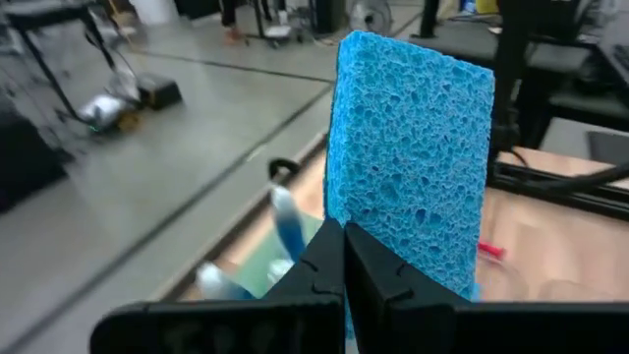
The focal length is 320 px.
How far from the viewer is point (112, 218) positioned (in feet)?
6.266

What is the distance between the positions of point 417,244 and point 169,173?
235.6 centimetres

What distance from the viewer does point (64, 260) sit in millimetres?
1690

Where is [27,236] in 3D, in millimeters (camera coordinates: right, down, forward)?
(-1705, 333, 1850)

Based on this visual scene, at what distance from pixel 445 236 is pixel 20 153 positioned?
107.84 inches

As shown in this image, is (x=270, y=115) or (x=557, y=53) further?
(x=270, y=115)

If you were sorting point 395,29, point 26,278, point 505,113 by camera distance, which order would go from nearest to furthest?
point 505,113
point 26,278
point 395,29

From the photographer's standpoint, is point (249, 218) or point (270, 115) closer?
point (249, 218)

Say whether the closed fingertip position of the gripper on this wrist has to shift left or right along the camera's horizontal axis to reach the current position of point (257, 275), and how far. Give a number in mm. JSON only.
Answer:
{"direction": "left", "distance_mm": 112}

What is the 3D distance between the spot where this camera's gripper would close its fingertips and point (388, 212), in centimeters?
1.9

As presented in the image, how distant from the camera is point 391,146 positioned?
0.118 m

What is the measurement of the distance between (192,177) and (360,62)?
222.6cm

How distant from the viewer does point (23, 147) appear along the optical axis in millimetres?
2027

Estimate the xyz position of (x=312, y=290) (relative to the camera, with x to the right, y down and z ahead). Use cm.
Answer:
(-0.1, 2.1, 6.2)

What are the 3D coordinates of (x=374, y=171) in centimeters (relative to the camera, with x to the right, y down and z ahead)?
(2.1, -0.3, 11.6)

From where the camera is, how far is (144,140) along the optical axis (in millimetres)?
2591

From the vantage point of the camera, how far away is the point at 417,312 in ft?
0.161

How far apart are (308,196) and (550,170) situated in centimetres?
52.6

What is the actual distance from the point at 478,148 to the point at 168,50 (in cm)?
506.5

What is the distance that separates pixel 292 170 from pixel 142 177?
188.6cm

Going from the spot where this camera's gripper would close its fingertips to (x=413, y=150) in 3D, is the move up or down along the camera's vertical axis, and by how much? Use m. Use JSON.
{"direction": "up", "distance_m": 0.030}

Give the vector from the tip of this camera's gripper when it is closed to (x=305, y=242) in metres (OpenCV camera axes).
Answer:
(-0.029, 0.077, 0.379)

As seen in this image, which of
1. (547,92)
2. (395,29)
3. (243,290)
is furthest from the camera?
(395,29)

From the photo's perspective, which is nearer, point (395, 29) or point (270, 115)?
point (270, 115)

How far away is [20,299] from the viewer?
1.528 m

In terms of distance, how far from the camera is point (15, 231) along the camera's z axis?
74.59 inches

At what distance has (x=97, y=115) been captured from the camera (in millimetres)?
2706
